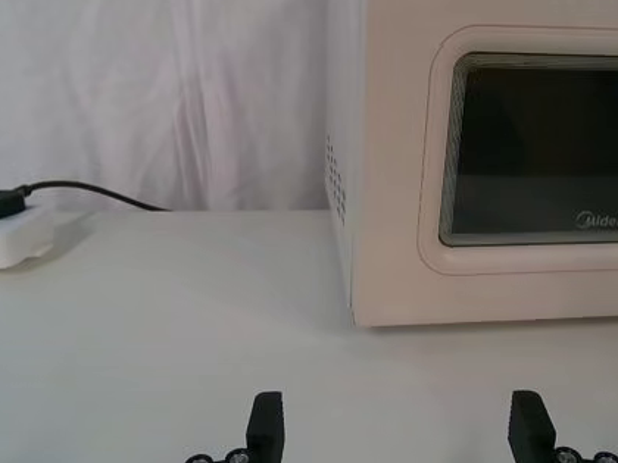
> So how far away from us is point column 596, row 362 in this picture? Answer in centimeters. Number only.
37.3
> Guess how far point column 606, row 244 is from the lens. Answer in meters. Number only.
0.383
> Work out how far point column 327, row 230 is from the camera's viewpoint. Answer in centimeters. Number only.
58.1
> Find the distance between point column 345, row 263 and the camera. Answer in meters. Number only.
0.420
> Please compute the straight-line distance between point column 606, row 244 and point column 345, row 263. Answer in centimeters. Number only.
18.2
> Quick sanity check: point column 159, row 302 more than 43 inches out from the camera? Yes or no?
No.
